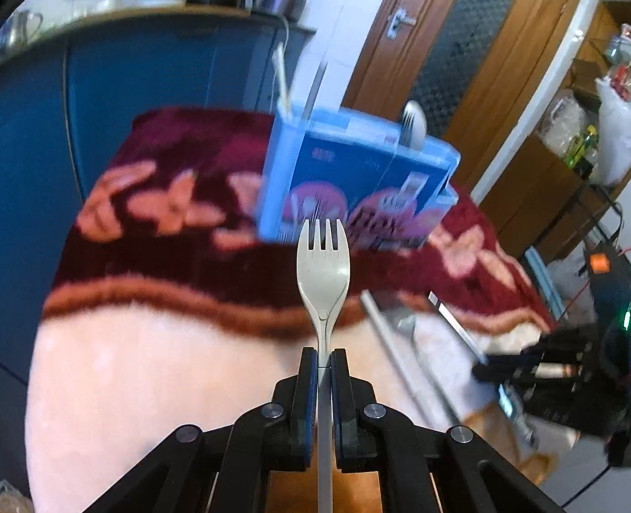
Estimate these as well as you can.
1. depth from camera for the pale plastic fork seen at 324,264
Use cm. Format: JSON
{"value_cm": 13.6}
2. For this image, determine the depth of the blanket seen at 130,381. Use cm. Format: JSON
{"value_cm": 13.0}
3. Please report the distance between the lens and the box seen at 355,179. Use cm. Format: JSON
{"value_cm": 20.1}
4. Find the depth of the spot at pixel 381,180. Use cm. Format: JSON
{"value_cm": 20.3}
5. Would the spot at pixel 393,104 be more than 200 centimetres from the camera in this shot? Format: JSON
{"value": false}
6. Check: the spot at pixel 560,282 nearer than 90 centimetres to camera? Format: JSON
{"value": true}
